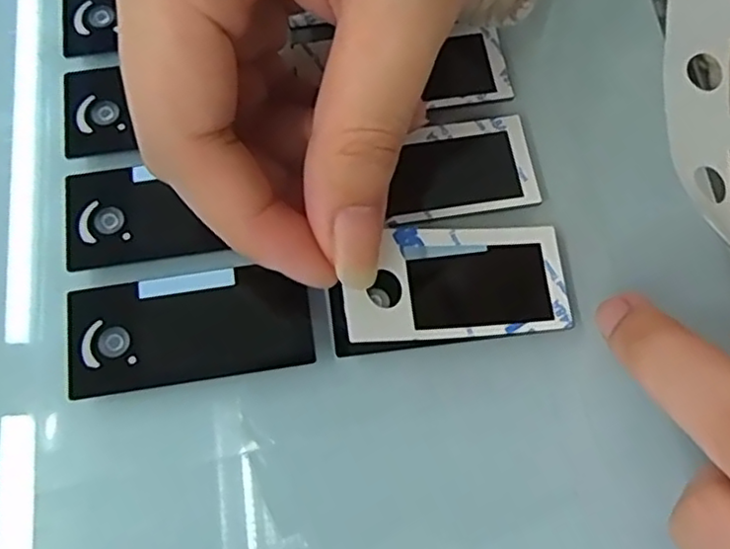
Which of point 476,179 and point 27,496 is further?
point 27,496

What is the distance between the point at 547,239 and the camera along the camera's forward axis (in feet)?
0.551

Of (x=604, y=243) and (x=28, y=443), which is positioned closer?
(x=604, y=243)

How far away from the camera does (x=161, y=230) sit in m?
0.171

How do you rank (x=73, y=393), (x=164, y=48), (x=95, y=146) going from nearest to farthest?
(x=164, y=48), (x=73, y=393), (x=95, y=146)

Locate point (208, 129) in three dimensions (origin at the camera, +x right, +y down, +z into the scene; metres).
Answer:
(-0.030, -0.028, 0.126)

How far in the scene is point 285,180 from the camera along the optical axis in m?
0.152

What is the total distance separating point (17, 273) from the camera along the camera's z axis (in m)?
0.989

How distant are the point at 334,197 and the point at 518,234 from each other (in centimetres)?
5.5

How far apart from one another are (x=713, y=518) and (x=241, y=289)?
0.376 feet

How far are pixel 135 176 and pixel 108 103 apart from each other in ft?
0.081

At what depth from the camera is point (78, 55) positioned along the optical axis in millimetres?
188

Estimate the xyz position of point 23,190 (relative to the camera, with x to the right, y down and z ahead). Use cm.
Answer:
(-55.3, -13.6, 105.4)

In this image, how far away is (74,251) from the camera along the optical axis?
169 millimetres

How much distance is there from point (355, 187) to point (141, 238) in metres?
0.066

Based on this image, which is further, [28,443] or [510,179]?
[28,443]

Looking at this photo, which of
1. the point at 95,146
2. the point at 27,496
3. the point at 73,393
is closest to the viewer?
the point at 73,393

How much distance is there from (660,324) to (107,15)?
172 mm

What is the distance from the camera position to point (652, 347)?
137 millimetres

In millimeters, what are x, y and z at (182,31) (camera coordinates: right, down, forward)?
(-33, -44, 118)

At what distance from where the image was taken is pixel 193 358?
0.525 ft

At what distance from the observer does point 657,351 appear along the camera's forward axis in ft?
0.445

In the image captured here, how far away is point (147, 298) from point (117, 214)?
25 millimetres
